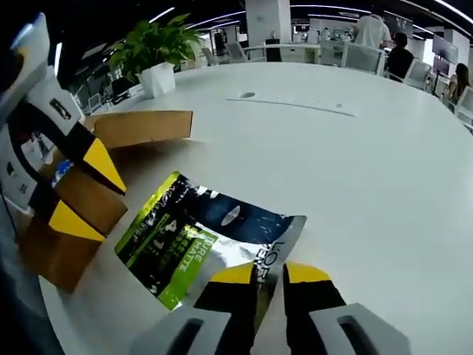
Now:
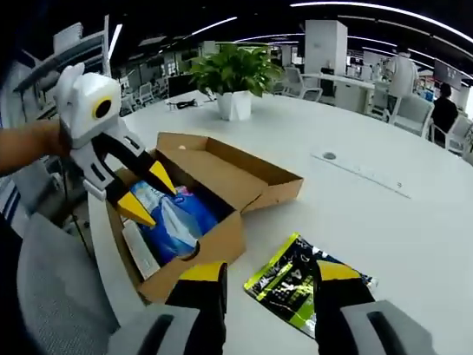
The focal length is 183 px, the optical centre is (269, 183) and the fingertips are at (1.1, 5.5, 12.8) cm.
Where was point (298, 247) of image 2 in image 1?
[179, 191]
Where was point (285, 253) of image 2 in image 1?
[161, 201]
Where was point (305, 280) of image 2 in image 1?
[180, 233]
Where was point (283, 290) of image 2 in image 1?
[152, 250]
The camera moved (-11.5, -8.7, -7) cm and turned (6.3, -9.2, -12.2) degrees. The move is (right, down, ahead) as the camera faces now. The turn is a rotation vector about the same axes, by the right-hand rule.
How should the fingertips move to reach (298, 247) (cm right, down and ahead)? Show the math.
Match in image 1: (179, 191)
Lens distortion: too large to triangulate
Depth ~ 26.6 cm
Right of the camera ~ 4.6 cm
Down from the camera ~ 9.8 cm
From the fingertips = (right, down, depth) - fingertips = (4.6, 9.8, 26.6) - (1.1, 5.5, 12.8) = (3.5, 4.3, 13.8) cm
Between the fingers? no
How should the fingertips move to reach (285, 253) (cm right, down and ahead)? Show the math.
Match in image 1: (161, 201)
Lens distortion: too large to triangulate
Depth ~ 25.6 cm
Right of the camera ~ 2.5 cm
Down from the camera ~ 10.4 cm
From the fingertips = (right, down, depth) - fingertips = (2.5, 10.4, 25.6) - (1.1, 5.5, 12.8) = (1.4, 4.9, 12.8) cm
Between the fingers? no
